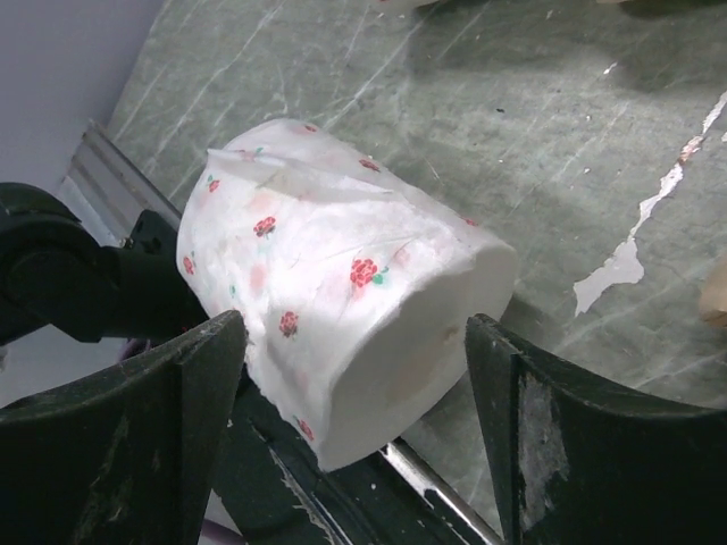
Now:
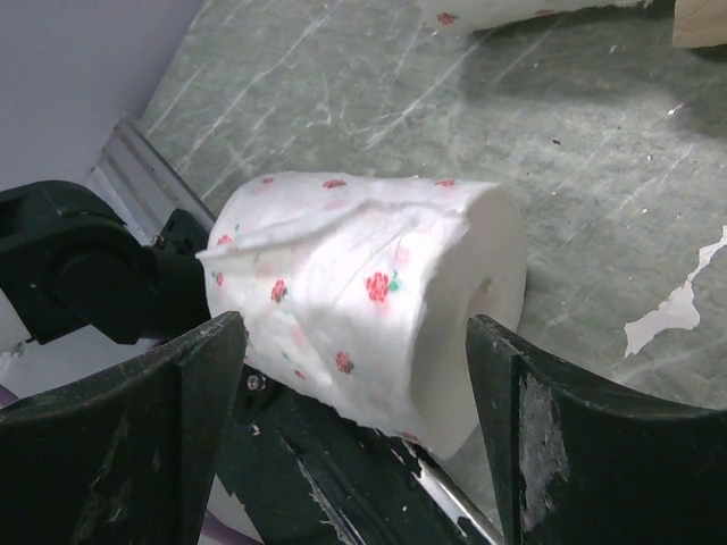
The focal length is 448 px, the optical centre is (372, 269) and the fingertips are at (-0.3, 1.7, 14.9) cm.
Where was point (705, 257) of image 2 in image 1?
[646, 210]
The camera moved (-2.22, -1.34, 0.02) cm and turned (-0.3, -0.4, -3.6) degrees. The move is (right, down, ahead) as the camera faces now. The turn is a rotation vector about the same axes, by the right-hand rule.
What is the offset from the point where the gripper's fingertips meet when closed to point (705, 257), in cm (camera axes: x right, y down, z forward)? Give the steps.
In image 1: (646, 210)
Lens distortion: small
Corrected for the turn = (646, 210) rotated by (0.3, 0.4, 3.6) degrees = (654, 225)
Shift in x = 654 - 705 = -51 px
Pixels from centre = 654 - 372 = 282 px
Depth = (focal length * move right - pixels from centre * move ahead) / shift = (448 * (-2.22) - 282 * 0.02) / (-51) = (-994.56 - 5.64) / (-51) = -1000.2 / (-51) = 19.6 cm
Right of the camera ~ 14.8 cm
Down from the camera ~ -0.5 cm
Offset = (right, down, depth) - fingertips = (14.8, -0.5, 19.6) - (-0.3, 1.7, 14.9) = (15.1, -2.2, 4.7) cm
Would the fingertips close on that exact spot? no
